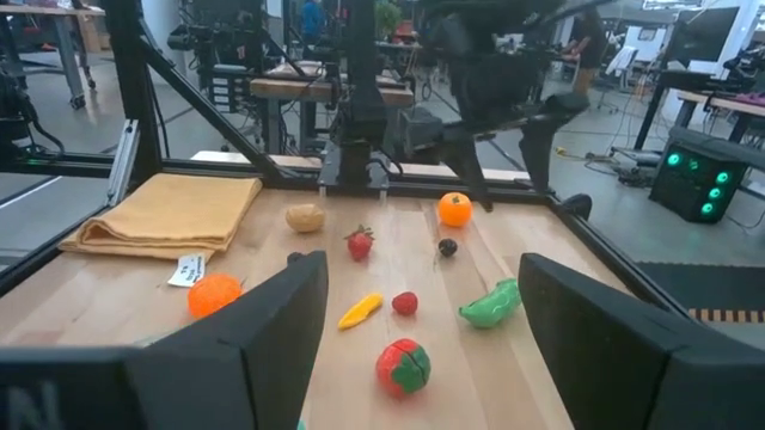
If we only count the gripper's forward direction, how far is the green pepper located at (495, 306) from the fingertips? Estimated 246 millimetres.
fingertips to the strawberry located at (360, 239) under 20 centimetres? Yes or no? No.
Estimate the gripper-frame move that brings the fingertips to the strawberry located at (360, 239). It's 38 millimetres to the left, 155 millimetres down and 362 millimetres forward.
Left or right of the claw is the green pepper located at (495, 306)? The answer is right.
